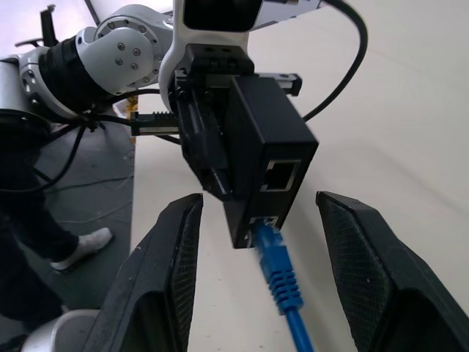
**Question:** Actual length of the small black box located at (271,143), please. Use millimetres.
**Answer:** about 58 millimeters

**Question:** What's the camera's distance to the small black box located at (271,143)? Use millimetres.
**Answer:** about 88 millimeters

